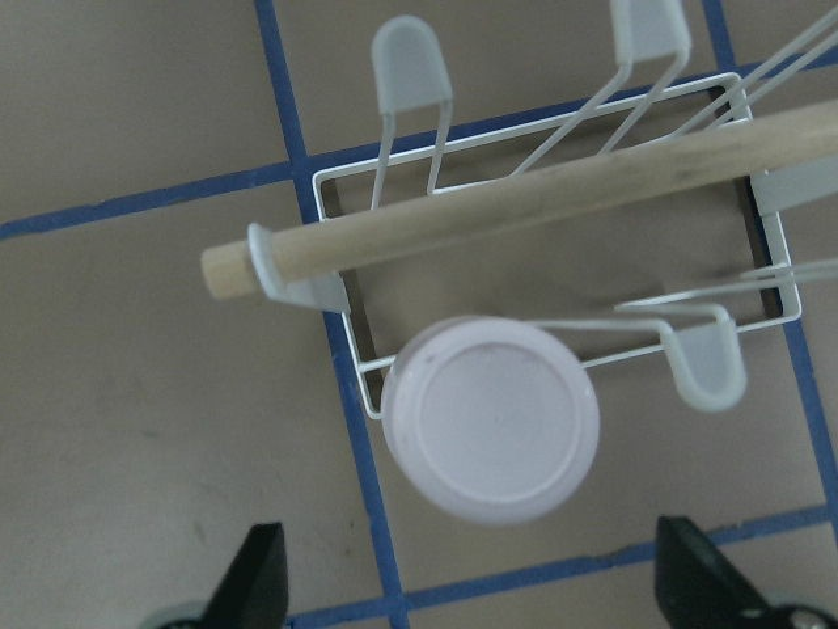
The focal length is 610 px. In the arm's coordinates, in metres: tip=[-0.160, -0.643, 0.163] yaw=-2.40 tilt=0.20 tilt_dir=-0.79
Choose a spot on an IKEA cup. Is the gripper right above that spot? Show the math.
IKEA cup: at (492, 421)
Spot straight below the gripper: (465, 529)
Offset right in the image ≈ 0.008 m
Offset up in the image ≈ 0.028 m
Image right, in the arm's axes = (cos(yaw), sin(yaw)) = (cos(-2.40), sin(-2.40)) = (-0.737, -0.675)
Image up, in the arm's axes = (-sin(yaw), cos(yaw)) = (0.675, -0.737)
Move = offset right × image right + offset up × image up = 0.008 × (-0.737, -0.675) + 0.028 × (0.675, -0.737) = (0.013, -0.026) m
Goal = tip + move = (-0.160, -0.643) + (0.013, -0.026) = (-0.147, -0.669) m
Length of the move = √(0.013² + (-0.026)²) = 0.029 m
Lined up (within 0.02 m)? 0.029 ≥ 0.02, so no
